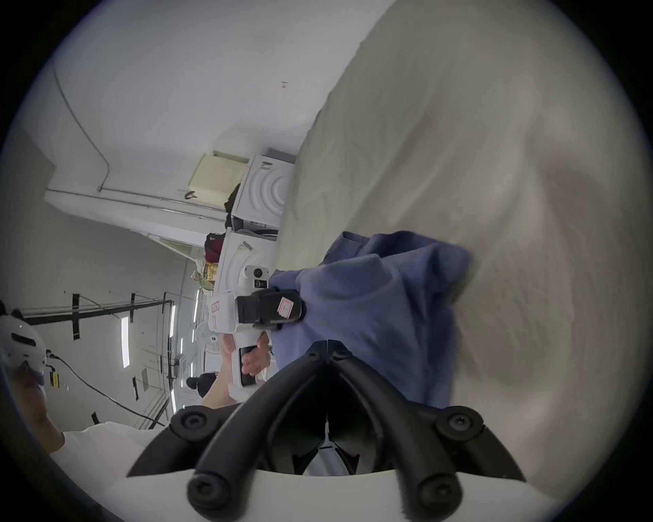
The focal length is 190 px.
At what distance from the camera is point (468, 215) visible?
0.104 metres

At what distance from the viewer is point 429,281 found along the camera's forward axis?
120mm

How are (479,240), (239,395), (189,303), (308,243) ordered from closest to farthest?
1. (479,240)
2. (239,395)
3. (308,243)
4. (189,303)

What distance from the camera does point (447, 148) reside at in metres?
0.120

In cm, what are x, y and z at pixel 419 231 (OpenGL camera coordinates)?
(7.6, 2.4, -14.5)

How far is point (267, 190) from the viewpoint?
1280mm

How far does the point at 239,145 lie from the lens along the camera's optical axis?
4.446ft

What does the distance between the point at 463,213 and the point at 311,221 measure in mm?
393

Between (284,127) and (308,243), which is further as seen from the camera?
(284,127)

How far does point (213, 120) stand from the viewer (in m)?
1.043

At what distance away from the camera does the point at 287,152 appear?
1426 millimetres

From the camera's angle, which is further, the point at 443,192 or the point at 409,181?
the point at 409,181

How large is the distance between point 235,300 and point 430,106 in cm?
33.4

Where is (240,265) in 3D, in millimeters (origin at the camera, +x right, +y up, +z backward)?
(-541, -26, -1143)

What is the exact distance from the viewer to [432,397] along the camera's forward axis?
99 millimetres

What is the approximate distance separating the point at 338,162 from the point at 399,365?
377 mm

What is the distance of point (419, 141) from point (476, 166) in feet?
0.255

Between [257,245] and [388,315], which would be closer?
[388,315]

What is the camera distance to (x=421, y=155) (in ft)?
0.492

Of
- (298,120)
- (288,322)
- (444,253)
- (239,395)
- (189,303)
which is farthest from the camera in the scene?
(189,303)

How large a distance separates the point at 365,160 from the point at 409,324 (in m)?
0.234

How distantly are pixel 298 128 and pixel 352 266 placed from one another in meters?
1.408

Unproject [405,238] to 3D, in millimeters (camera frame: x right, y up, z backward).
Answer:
(66, 19, -153)
